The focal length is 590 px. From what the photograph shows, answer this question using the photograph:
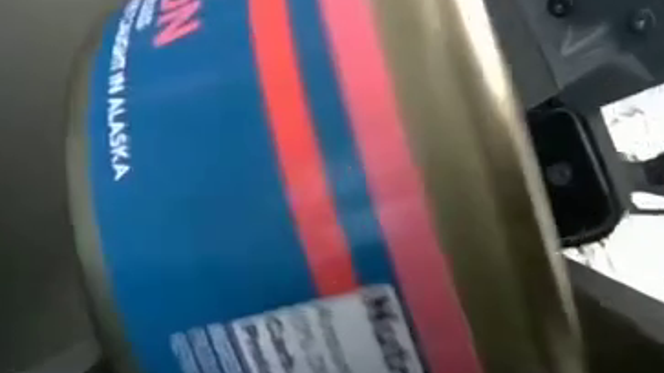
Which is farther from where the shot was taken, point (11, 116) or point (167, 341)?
point (11, 116)

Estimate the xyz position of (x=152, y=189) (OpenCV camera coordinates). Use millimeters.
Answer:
(-20, 0, 66)

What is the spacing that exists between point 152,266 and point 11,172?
8.02 inches

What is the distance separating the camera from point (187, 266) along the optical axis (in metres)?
0.064

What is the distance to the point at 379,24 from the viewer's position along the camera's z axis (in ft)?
0.201

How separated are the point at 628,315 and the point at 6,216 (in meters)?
0.221

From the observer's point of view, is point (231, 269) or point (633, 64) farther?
point (633, 64)

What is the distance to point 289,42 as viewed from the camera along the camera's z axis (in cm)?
6.4

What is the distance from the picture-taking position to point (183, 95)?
0.067 m

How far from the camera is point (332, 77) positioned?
0.062 meters

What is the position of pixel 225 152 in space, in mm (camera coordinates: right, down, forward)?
(-11, -4, 64)

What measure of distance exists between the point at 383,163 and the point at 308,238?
0.036ft

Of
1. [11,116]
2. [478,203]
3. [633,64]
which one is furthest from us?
[11,116]

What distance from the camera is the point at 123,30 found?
0.076 meters

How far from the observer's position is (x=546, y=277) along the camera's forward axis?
0.060 metres

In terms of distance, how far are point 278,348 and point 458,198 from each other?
0.084ft

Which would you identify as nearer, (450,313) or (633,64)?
(450,313)

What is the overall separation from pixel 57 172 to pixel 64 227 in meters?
0.026

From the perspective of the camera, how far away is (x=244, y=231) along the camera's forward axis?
6.3 cm

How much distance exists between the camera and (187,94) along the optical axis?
67mm

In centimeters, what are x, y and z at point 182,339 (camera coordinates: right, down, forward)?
(-1.6, 1.7, 6.6)

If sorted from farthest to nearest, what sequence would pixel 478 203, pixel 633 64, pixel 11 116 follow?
pixel 11 116, pixel 633 64, pixel 478 203
